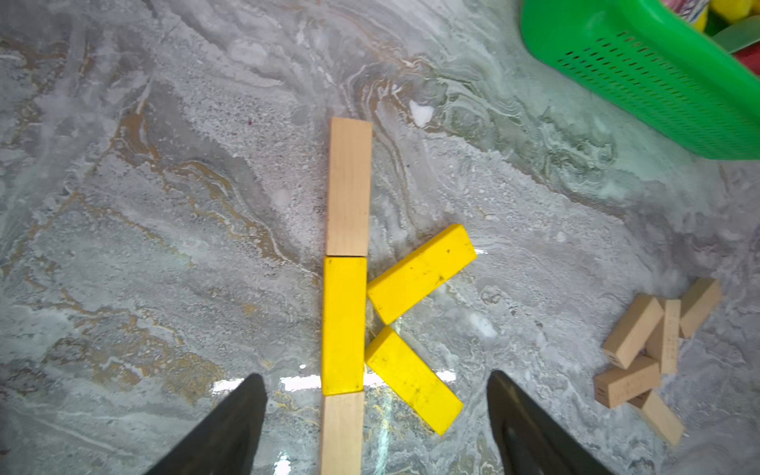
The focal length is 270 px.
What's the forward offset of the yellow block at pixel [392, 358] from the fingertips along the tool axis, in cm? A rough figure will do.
8 cm more.
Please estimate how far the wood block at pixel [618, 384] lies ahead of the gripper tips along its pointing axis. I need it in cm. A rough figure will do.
Approx. 11 cm.
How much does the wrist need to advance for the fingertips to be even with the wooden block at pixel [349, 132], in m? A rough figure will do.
Around 0.13 m forward.
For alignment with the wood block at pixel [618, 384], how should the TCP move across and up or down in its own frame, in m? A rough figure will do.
To line the gripper up with the wood block at pixel [618, 384] in its own frame, it should move 0.24 m right and 0.16 m down.
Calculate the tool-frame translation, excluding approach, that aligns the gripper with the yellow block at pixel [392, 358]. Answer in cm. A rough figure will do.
You'd move 1 cm right and 8 cm down.
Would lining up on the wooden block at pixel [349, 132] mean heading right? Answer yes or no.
no
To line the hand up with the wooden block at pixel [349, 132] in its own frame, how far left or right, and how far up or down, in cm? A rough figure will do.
The gripper should go 2 cm left and 6 cm up.
